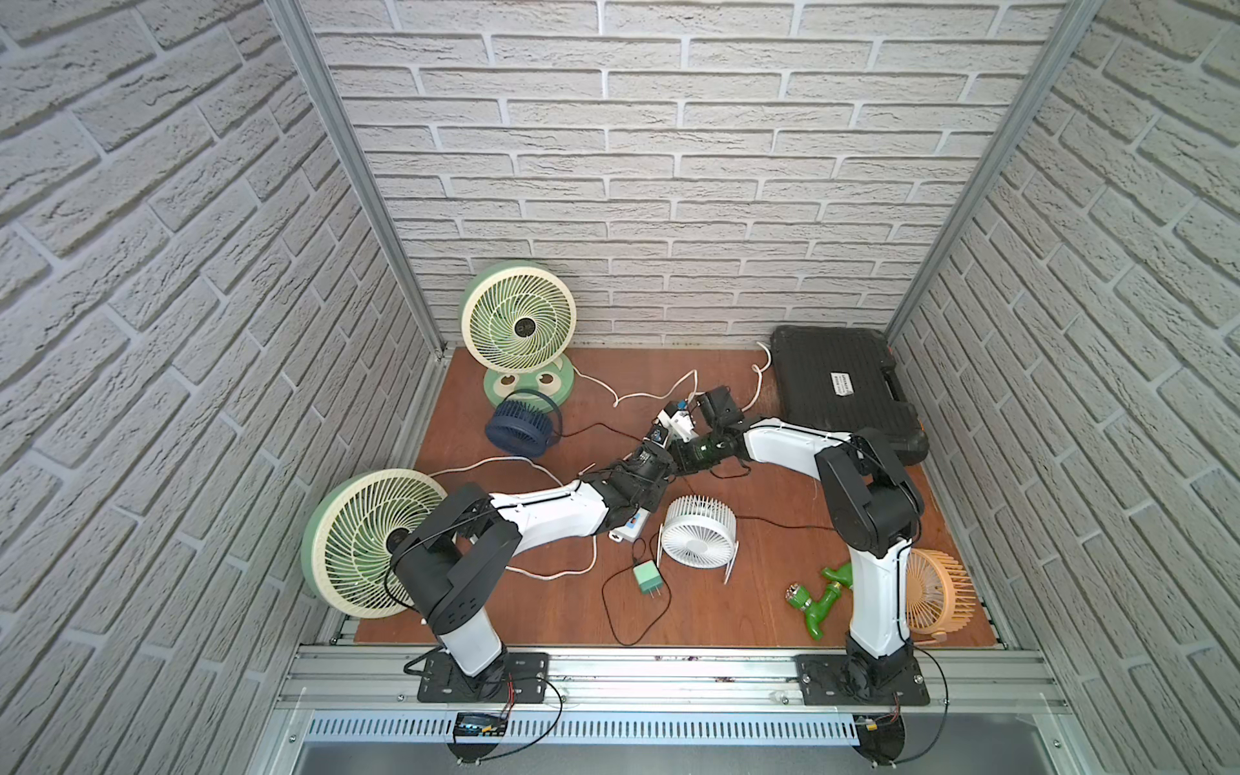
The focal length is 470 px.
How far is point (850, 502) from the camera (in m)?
0.542
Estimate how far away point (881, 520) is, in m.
0.544
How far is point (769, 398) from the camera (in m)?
1.130
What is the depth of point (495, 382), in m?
1.121
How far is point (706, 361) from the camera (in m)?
1.205
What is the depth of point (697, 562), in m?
0.844
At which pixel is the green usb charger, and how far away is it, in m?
(648, 570), 0.850 m
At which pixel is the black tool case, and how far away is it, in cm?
(839, 379), 106.6 cm
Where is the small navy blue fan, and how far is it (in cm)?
(514, 428), 92.2 cm
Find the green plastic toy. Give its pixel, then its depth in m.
(841, 577), 0.848 m
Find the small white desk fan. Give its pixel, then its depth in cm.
(699, 531), 78.7 cm
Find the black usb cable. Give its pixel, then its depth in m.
(633, 567), 0.850 m
